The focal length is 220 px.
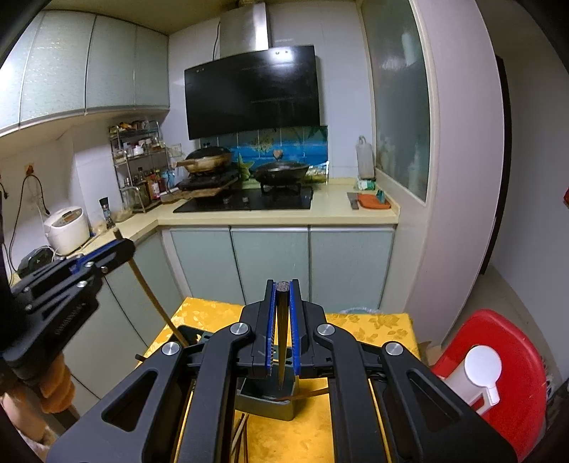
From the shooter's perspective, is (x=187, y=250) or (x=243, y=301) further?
(x=243, y=301)

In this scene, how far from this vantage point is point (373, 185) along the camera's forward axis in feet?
3.91

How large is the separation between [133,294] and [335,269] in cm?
99.6

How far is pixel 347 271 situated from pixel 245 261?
497 millimetres

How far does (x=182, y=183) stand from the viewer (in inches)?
43.65

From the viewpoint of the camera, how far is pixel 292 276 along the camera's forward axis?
106.1 cm

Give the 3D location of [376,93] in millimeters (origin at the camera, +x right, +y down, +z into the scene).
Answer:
(554, -826, 1011)

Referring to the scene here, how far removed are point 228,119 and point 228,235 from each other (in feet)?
2.38

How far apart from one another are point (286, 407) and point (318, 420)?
0.11 metres

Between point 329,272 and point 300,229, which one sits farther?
point 329,272

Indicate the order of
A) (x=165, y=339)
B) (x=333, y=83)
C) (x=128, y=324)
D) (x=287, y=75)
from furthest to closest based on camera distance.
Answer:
(x=333, y=83) → (x=287, y=75) → (x=128, y=324) → (x=165, y=339)

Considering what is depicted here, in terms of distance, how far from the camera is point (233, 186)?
1.48 m

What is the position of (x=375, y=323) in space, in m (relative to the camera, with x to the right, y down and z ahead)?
(0.239, 0.229, 0.492)

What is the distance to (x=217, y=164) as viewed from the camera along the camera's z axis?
1113 mm

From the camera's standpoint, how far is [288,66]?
0.98 m

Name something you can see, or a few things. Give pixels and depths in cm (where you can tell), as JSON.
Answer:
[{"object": "dark chopstick", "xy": [282, 342]}, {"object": "yellow table", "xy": [370, 328], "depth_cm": 48.1}]

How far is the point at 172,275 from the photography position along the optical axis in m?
1.20

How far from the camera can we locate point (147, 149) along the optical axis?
120.3cm
